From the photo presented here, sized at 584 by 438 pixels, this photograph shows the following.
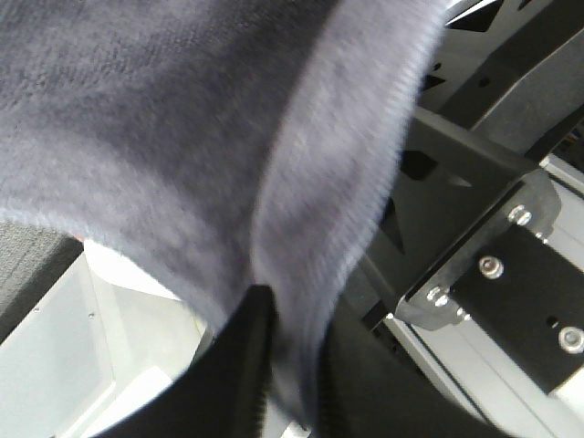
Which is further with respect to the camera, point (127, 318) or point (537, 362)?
point (127, 318)

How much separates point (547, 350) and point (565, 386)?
0.046 ft

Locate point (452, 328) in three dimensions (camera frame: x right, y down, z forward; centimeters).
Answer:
(10.9, 8.6, 30.4)

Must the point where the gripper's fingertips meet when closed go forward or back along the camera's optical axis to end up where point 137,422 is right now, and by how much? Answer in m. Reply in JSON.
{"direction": "back", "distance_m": 0.059}

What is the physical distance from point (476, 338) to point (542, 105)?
151mm

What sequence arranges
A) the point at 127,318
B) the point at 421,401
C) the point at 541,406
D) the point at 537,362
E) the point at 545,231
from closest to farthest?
1. the point at 421,401
2. the point at 537,362
3. the point at 545,231
4. the point at 541,406
5. the point at 127,318

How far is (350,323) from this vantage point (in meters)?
0.10

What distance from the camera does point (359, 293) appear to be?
0.31m

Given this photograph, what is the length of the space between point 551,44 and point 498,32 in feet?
0.11

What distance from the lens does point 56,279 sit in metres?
1.04

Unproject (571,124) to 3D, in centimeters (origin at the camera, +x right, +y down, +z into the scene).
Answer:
(18.1, -4.8, 29.2)

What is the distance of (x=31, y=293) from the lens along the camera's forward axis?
3.420 ft

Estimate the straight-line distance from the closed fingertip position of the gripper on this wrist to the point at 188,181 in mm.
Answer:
50

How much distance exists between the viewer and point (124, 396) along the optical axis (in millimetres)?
725

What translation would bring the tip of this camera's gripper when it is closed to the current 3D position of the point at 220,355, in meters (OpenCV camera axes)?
(-0.013, -0.003, -0.039)

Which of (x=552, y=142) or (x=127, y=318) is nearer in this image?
(x=552, y=142)

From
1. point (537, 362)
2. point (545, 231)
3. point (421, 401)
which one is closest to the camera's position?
point (421, 401)

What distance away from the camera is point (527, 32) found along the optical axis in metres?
0.25

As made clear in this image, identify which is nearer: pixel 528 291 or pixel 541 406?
pixel 528 291

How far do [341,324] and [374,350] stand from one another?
0.01 meters

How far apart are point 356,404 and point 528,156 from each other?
0.942ft

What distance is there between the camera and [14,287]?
3.337 feet

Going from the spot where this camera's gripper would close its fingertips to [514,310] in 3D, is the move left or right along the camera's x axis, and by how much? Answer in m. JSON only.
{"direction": "right", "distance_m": 0.094}

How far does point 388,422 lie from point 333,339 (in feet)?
0.09

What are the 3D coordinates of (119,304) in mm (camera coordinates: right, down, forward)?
(-306, 188, 811)

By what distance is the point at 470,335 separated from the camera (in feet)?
0.97

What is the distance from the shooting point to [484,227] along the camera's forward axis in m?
0.19
